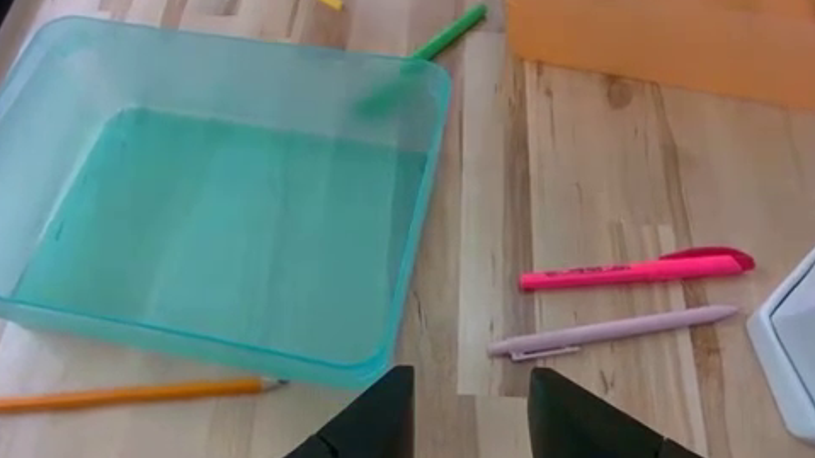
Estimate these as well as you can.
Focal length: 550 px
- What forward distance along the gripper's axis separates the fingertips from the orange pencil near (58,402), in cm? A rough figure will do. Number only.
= 17
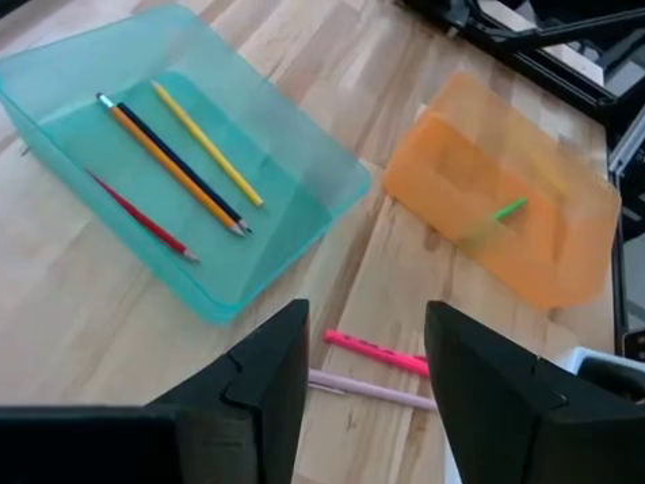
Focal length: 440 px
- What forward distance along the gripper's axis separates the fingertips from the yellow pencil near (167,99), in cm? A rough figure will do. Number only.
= 36
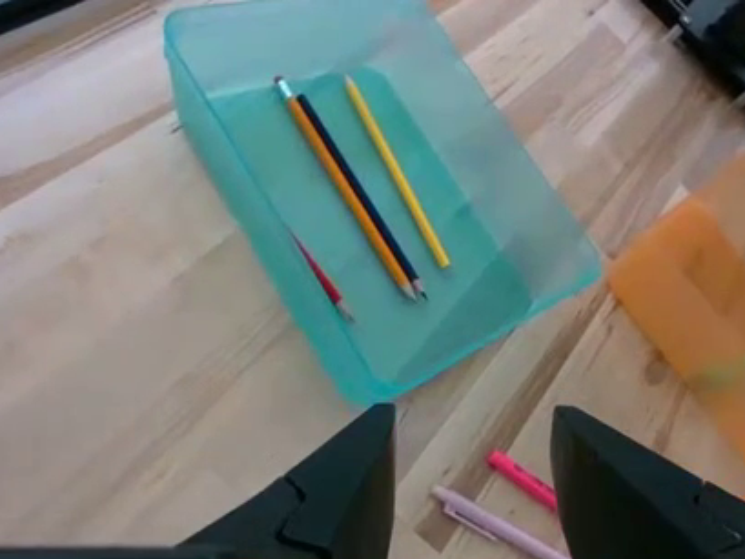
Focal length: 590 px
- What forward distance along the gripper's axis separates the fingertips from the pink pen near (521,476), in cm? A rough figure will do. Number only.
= 23
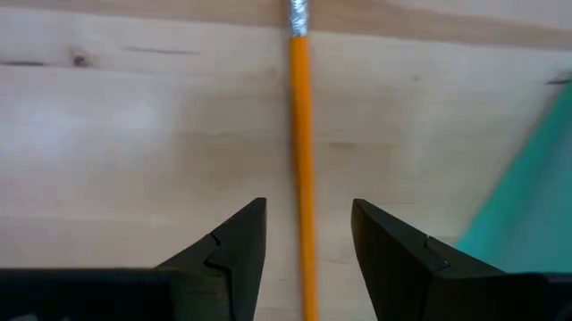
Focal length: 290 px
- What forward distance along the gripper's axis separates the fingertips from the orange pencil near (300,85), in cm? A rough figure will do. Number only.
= 2
